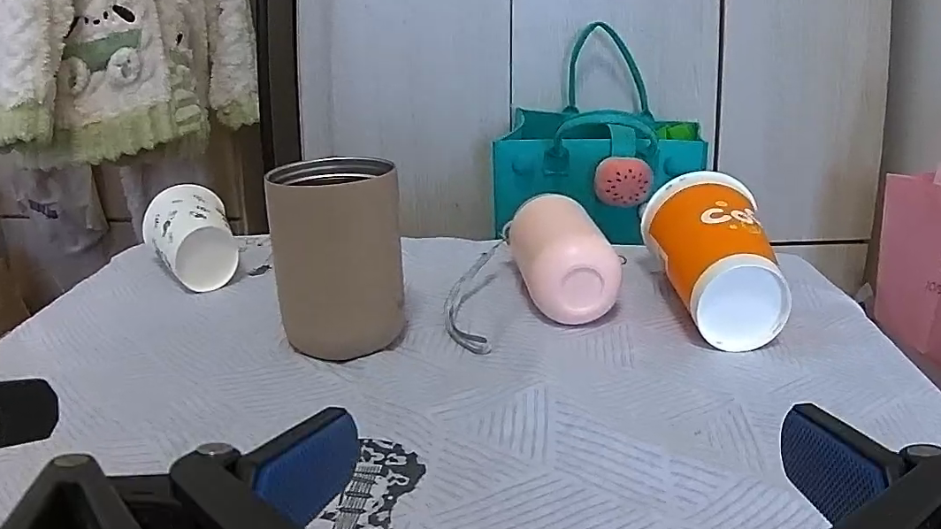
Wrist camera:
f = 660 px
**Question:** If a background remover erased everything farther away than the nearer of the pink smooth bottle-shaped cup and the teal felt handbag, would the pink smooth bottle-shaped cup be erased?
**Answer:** No.

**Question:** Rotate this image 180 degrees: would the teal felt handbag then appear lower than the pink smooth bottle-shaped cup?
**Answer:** Yes.

